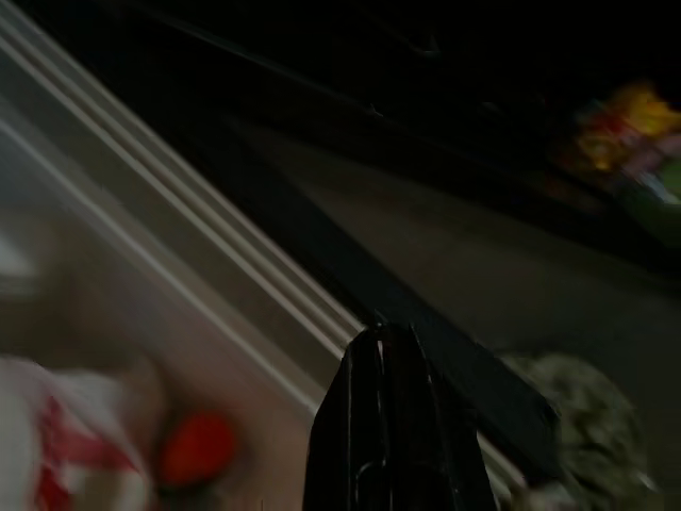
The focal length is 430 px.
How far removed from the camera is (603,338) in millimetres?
909

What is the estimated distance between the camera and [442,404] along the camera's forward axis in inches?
3.00

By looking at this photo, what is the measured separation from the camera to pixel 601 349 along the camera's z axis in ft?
3.03

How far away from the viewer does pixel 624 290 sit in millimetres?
865

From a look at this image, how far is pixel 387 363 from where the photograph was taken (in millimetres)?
86

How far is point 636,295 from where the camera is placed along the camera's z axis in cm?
87.7

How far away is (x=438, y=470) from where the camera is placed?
0.210ft
